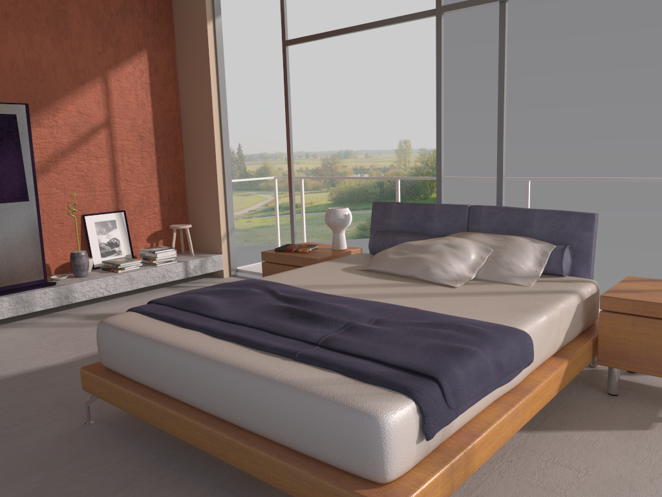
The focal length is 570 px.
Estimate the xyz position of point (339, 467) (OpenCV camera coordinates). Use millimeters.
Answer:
(29, 726, 1903)

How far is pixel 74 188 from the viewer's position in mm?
5659

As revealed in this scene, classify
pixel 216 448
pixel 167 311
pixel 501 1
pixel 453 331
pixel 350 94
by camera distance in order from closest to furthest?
pixel 216 448, pixel 453 331, pixel 167 311, pixel 501 1, pixel 350 94

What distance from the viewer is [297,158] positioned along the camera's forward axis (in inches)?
913

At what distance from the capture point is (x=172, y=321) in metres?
2.78

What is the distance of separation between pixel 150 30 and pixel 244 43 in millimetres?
17012

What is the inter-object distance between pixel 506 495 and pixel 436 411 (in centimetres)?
66

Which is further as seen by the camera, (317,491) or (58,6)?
(58,6)

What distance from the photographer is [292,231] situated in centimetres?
582

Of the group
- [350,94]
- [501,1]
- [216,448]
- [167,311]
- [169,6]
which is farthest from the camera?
[350,94]

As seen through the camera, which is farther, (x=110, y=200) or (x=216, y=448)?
(x=110, y=200)

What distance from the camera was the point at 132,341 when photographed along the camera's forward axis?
8.73 feet

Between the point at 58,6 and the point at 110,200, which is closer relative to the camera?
the point at 58,6

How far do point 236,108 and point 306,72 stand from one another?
3.09m

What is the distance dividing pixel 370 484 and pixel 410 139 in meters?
22.9

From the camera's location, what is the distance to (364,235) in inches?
952

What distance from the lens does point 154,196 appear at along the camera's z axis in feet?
20.8

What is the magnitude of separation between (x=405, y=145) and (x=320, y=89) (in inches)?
164

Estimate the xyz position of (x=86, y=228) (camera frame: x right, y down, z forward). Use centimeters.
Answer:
(-245, -20, 575)

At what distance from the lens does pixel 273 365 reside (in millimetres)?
2190

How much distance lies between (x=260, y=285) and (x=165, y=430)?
110 cm

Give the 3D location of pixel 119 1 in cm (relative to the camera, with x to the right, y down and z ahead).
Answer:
(-215, -252, 585)

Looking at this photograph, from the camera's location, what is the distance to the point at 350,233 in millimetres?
24056
